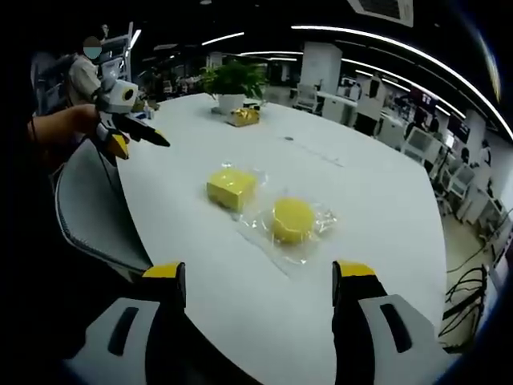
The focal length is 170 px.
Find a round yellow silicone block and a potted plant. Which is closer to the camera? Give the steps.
Round yellow silicone block: at (292, 222), depth ≈ 27.4 cm
Potted plant: at (234, 80), depth ≈ 72.2 cm
Compare the depths: 27.4 < 72.2
Closer: round yellow silicone block
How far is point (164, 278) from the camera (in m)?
0.075
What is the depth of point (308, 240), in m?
0.287
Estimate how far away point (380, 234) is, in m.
0.292
